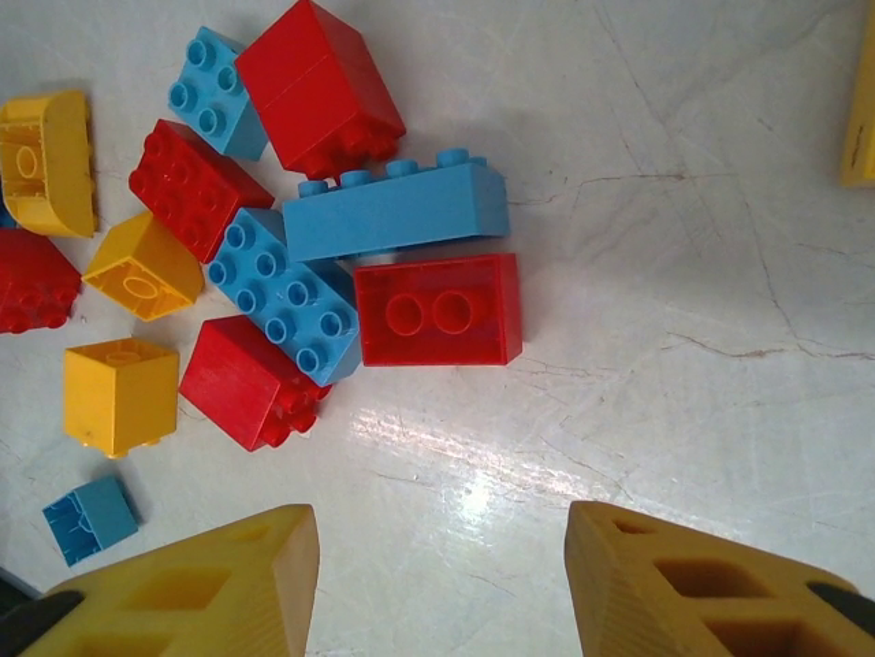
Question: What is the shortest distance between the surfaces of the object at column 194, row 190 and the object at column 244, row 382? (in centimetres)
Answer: 2

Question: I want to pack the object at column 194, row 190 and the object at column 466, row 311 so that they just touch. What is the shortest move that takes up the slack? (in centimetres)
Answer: 5

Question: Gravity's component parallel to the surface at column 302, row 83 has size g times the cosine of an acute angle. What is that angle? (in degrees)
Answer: 89

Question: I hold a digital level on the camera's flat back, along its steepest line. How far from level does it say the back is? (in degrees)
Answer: 25

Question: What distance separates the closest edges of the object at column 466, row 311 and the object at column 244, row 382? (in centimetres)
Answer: 3

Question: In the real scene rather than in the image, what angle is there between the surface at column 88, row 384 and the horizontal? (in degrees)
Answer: 1

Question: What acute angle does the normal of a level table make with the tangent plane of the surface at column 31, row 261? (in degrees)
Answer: 3

